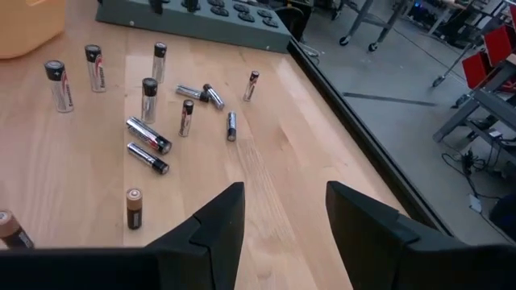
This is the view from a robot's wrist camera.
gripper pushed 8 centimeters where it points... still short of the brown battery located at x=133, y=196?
no
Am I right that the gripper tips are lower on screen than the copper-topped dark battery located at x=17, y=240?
no
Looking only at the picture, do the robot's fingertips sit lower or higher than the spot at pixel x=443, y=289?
higher
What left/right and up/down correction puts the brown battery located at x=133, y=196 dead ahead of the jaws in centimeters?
9.4 centimeters left / 3.7 centimeters down
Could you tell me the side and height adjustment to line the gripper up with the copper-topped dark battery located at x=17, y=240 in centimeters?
15.4 centimeters left / 5.1 centimeters down
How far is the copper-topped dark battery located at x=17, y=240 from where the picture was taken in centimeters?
15.4 centimeters
